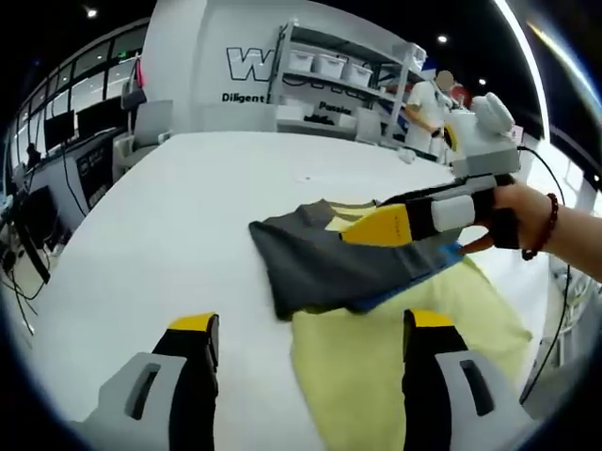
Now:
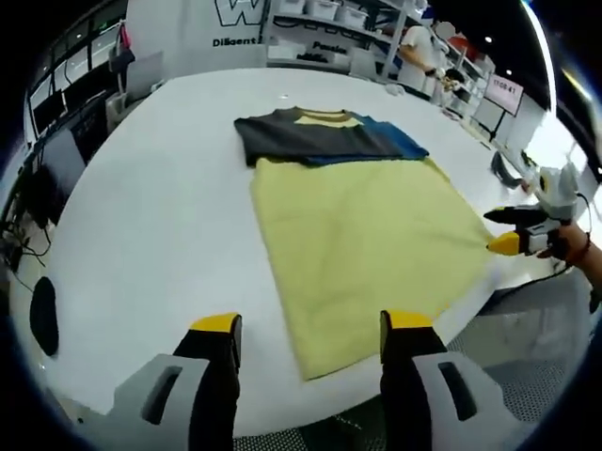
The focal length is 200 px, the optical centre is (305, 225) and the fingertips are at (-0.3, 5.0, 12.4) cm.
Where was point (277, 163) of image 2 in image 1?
[318, 315]
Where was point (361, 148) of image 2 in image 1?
[410, 271]
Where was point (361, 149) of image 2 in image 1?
[411, 272]
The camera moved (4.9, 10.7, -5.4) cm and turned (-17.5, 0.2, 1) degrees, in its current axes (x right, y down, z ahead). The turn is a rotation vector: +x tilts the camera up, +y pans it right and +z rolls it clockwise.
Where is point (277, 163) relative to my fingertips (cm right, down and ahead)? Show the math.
Same point in image 1: (318, 315)
Lens distortion: too large to triangulate
Depth ≈ 24.3 cm
Right of the camera ≈ -3.6 cm
Down from the camera ≈ -7.8 cm
Offset = (right, down, depth) - fingertips = (-3.6, -7.8, 24.3) - (-0.3, 5.0, 12.4) = (-3.3, -12.8, 11.9) cm
Between the fingers? no
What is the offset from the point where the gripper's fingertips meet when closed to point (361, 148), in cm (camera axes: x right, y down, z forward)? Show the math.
Same point in image 1: (410, 271)
Lens distortion: too large to triangulate
Depth ≈ 30.4 cm
Right of the camera ≈ 9.2 cm
Down from the camera ≈ -12.7 cm
Offset = (right, down, depth) - fingertips = (9.2, -12.7, 30.4) - (-0.3, 5.0, 12.4) = (9.5, -17.7, 18.0) cm
Between the fingers? no
